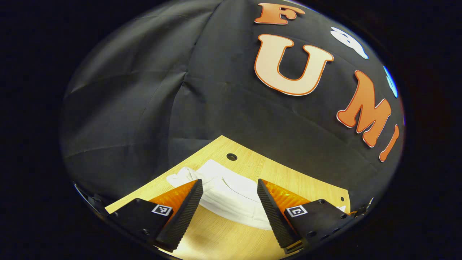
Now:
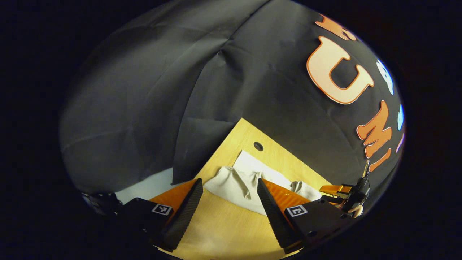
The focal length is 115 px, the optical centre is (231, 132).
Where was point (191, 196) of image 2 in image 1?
on the gripper
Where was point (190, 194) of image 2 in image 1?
on the gripper
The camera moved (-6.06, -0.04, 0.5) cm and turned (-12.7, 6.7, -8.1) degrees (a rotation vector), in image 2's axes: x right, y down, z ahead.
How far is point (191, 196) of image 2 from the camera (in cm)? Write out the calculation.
Same point in image 1: it moves with the camera, so can't triangulate
Depth ~ 9.4 cm
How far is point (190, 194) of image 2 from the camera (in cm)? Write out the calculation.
Same point in image 1: it moves with the camera, so can't triangulate
Depth ~ 9.6 cm
